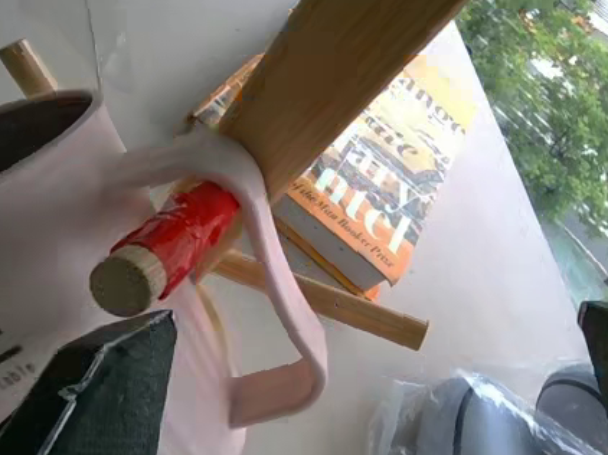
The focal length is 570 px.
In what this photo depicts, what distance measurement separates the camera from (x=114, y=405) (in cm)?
7.5

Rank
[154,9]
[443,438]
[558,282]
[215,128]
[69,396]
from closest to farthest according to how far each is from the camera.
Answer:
[69,396]
[215,128]
[443,438]
[154,9]
[558,282]

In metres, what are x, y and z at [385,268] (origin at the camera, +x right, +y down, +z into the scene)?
(0.044, 0.022, 0.303)

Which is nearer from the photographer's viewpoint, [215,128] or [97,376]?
[97,376]

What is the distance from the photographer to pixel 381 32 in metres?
0.109

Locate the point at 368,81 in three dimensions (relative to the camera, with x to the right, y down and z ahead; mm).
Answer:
(13, -30, 117)

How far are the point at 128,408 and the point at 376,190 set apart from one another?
0.856ft

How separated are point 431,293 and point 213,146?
31.3cm

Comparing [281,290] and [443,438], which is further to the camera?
[443,438]

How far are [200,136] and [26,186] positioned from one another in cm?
3.9

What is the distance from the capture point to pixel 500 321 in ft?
1.481

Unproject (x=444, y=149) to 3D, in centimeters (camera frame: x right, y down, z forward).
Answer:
(9.9, -5.5, 39.9)

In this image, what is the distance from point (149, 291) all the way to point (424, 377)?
0.847 feet

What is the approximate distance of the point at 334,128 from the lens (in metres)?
0.128

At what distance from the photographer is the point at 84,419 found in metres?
0.066

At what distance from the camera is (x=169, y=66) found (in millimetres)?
337

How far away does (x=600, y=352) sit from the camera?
93mm

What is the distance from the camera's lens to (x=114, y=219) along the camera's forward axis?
0.412 ft

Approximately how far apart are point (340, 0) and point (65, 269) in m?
0.075

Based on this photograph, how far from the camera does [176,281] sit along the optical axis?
0.330ft

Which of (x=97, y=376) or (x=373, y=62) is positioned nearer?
(x=97, y=376)

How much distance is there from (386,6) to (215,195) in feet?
0.169

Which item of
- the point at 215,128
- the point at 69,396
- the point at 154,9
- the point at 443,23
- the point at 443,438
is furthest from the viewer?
the point at 154,9
